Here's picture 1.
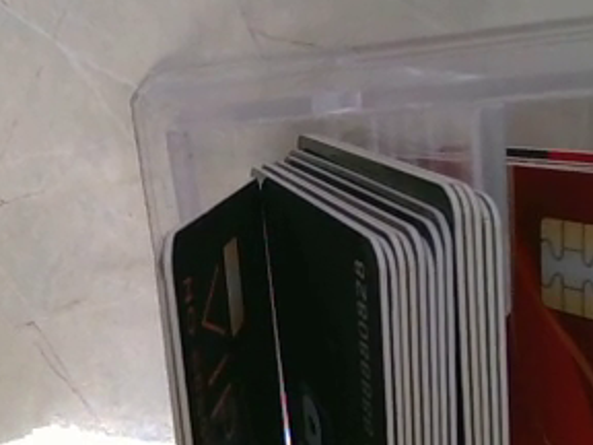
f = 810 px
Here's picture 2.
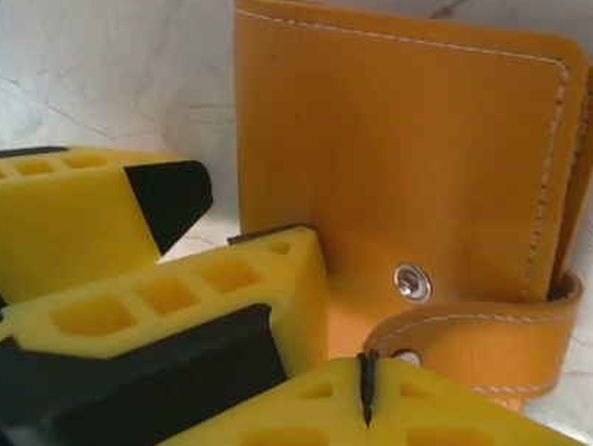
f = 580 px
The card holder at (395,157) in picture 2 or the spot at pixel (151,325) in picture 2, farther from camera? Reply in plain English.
Comparing the card holder at (395,157) in picture 2 with the spot at pixel (151,325) in picture 2, the object at greater depth is the card holder at (395,157) in picture 2.
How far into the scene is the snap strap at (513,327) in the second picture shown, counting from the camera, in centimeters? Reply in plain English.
As far as I can tell, the snap strap at (513,327) in the second picture shown is 10.1 cm from the camera.
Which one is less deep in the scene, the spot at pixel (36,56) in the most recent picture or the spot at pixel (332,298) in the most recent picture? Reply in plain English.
Weighing the spot at pixel (36,56) in the most recent picture against the spot at pixel (332,298) in the most recent picture for camera distance, the nearer is the spot at pixel (332,298) in the most recent picture.
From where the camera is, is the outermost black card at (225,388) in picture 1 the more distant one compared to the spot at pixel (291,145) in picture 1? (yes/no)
No
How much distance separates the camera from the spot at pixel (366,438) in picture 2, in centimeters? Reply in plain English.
Looking through the camera, the spot at pixel (366,438) in picture 2 is about 6.8 cm away.
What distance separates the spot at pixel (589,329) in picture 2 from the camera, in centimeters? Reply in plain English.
The camera sees the spot at pixel (589,329) in picture 2 at a depth of 11.7 cm.
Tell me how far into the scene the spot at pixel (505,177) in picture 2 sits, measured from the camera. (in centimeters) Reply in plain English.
Along the camera's viewing axis, the spot at pixel (505,177) in picture 2 is 9.5 cm out.
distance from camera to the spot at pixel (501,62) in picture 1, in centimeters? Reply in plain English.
The distance between the lens and the spot at pixel (501,62) in picture 1 is 12.9 cm.
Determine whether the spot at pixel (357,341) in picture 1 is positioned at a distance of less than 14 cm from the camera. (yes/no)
Yes
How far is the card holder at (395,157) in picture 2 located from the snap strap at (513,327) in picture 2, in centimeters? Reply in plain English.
The snap strap at (513,327) in picture 2 lies at a distance from the card holder at (395,157) in picture 2 of about 3.7 cm.
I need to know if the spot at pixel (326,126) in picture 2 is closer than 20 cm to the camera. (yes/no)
Yes
